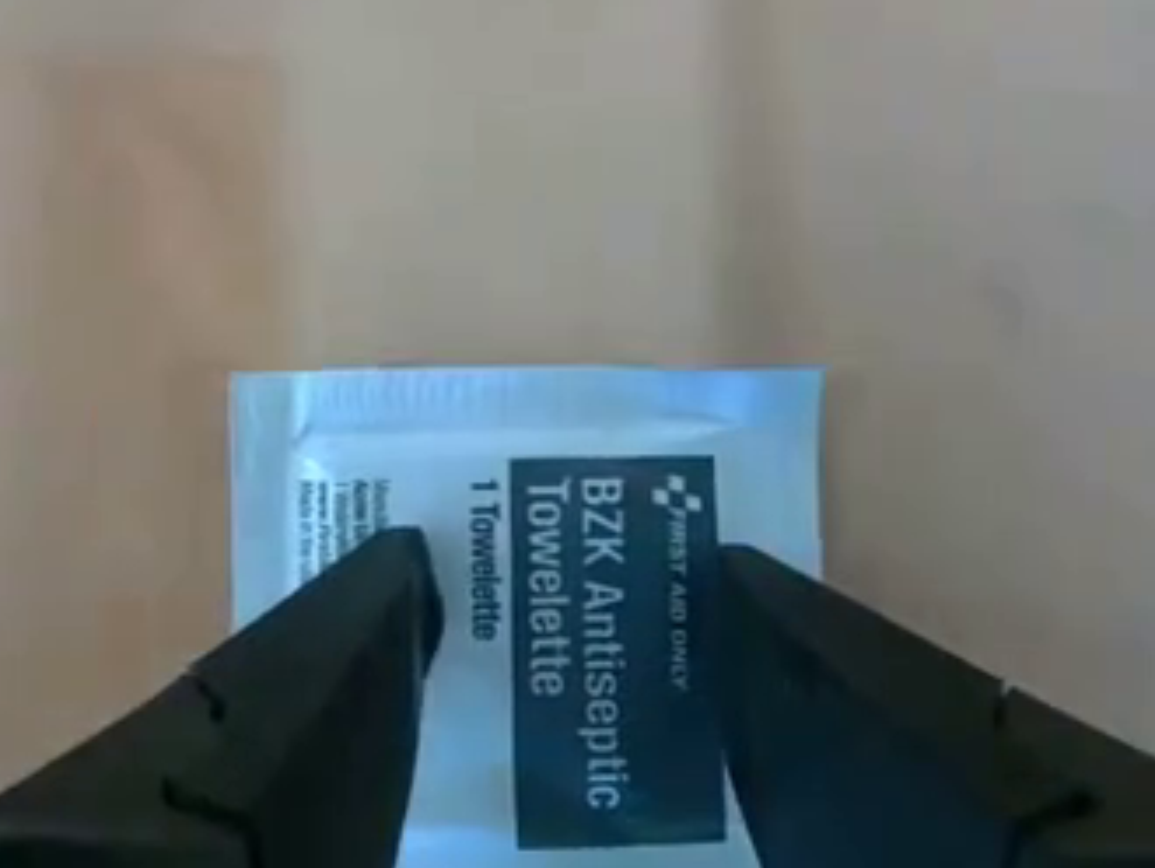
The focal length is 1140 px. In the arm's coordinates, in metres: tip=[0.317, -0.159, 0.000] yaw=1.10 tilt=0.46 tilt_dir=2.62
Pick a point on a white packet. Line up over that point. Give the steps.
White packet: pixel (568, 474)
Going straight down, the gripper lands at: (548, 592)
Error right in the image ≈ 0.001 m
Error up in the image ≈ 0.012 m
Image right, in the arm's axes = (cos(yaw), sin(yaw)) = (cos(1.10), sin(1.10)) = (0.454, 0.891)
Image up, in the arm's axes = (-sin(yaw), cos(yaw)) = (-0.891, 0.454)
Move = error right * image right + error up * image up = 0.001 * (0.454, 0.891) + 0.012 * (-0.891, 0.454) = (-0.010, 0.006) m
Target = tip + move = (0.317, -0.159) + (-0.010, 0.006) = (0.307, -0.153) m
Distance to move = sqrt((-0.010)^2 + 0.006^2) = 0.012 m
Lined up to begin with (within 0.02 m)? 0.012 < 0.02, so yes
